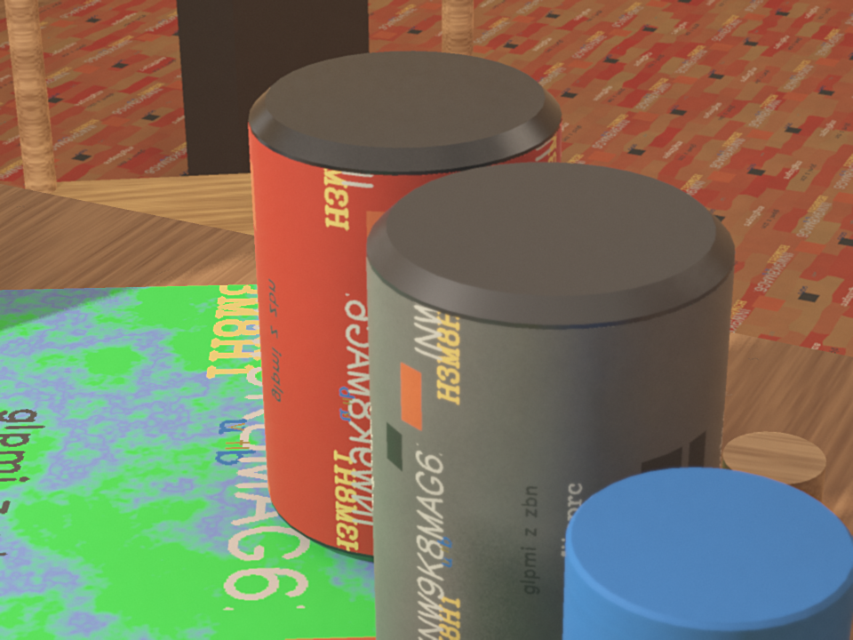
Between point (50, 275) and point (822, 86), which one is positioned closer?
point (50, 275)

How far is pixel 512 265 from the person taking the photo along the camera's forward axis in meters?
0.365

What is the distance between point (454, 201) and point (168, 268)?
0.250 meters

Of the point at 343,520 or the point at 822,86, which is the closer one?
the point at 343,520

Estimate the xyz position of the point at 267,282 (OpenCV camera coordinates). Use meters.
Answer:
(-0.038, -0.009, 0.453)

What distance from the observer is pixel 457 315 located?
35.6 cm

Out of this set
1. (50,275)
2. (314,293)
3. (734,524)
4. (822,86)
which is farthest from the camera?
(822,86)

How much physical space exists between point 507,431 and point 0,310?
0.916ft

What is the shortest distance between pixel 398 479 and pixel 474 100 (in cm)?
10.5

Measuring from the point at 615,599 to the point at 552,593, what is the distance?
7.2 centimetres

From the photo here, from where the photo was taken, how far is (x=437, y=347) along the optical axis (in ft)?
1.189

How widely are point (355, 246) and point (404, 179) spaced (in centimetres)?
2.0

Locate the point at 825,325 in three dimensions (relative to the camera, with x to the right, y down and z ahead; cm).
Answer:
(52.0, 0.8, 248.4)

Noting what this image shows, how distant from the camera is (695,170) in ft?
9.721

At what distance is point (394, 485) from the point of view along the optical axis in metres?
0.388

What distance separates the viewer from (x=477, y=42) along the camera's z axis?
352.7 centimetres

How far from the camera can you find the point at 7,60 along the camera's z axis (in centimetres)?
345.9

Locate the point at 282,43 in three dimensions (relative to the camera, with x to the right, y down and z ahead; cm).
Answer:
(-21.7, -41.7, 287.1)

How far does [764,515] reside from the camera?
32.7cm

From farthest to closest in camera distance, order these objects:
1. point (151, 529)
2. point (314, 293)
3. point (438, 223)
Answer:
point (151, 529)
point (314, 293)
point (438, 223)

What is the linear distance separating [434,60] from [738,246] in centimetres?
227.8

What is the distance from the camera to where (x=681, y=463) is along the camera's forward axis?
376 mm
